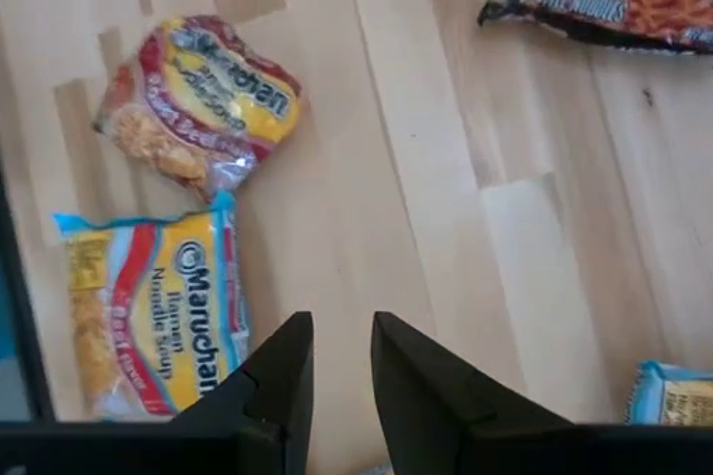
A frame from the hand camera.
**Question:** Suppose someone pokes the yellow-and-blue noodle packet at (682, 397) so it slides left in the picture; does it go away from the centre or toward the centre of the frame?
1. toward the centre
2. away from the centre
**Answer:** 1

**Question:** If I poke the yellow-and-blue noodle packet at (682, 397) on its left side, will it slide toward the centre of the photo?
1. yes
2. no
**Answer:** 2

